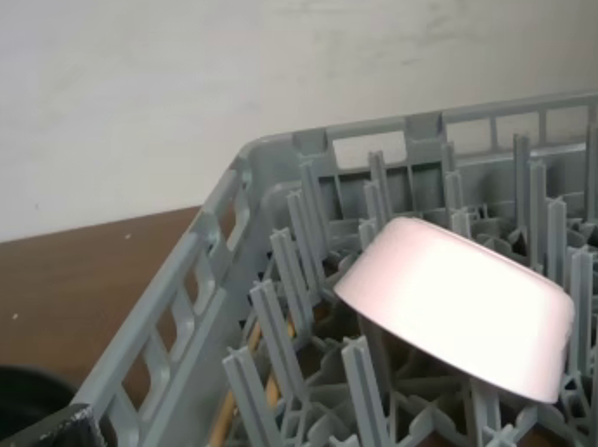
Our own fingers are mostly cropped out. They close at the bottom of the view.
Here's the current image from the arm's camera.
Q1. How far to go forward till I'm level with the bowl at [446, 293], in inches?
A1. 5.4

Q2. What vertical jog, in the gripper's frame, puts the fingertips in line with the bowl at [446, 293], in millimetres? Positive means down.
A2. 53

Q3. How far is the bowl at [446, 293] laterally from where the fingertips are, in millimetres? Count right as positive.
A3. 33

